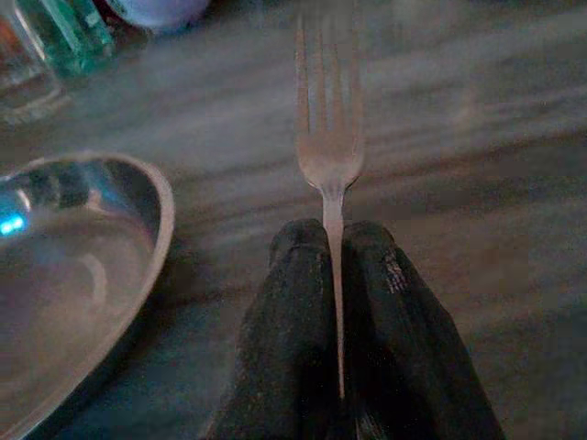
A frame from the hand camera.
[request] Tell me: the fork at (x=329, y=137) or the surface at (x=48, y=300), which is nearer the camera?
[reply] the fork at (x=329, y=137)
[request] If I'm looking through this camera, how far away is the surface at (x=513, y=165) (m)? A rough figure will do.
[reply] around 0.16 metres
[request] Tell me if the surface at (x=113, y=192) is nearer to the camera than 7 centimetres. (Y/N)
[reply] N
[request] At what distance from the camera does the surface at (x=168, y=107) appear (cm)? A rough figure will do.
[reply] around 27 centimetres
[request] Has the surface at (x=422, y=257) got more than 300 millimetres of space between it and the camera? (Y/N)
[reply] N
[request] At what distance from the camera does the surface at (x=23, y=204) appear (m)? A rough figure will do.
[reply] around 0.18 metres
